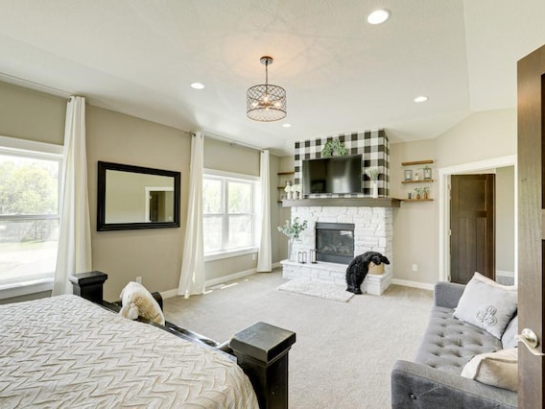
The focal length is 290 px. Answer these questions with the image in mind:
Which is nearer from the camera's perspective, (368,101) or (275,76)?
(275,76)

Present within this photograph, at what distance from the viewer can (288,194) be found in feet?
20.0

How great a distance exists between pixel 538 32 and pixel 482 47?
36 cm

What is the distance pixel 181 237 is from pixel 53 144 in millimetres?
2105

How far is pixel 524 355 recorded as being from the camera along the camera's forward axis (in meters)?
1.05

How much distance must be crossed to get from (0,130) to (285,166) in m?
5.03

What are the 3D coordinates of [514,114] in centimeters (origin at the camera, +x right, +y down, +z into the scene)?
(312, -116, 366)

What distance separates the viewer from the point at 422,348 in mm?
1999

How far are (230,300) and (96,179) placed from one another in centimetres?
248

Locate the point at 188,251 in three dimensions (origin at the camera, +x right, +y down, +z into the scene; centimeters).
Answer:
(-134, 74, 456)

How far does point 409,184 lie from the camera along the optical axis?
17.2ft

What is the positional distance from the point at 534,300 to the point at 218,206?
4.93 meters

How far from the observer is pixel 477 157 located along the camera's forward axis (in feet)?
13.5

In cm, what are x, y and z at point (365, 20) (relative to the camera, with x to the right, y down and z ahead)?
(68, -134, 208)

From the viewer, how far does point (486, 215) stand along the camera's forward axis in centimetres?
522

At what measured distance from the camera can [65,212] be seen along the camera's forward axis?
3.25m

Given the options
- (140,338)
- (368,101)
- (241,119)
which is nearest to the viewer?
(140,338)

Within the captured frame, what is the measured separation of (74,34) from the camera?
7.39 ft

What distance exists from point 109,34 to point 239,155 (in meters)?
3.62

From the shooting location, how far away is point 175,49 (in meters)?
2.49

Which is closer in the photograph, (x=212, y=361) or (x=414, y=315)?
(x=212, y=361)

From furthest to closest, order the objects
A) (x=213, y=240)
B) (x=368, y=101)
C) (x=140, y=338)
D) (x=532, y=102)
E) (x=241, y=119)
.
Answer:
1. (x=213, y=240)
2. (x=241, y=119)
3. (x=368, y=101)
4. (x=140, y=338)
5. (x=532, y=102)

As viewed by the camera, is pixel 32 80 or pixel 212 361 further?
pixel 32 80
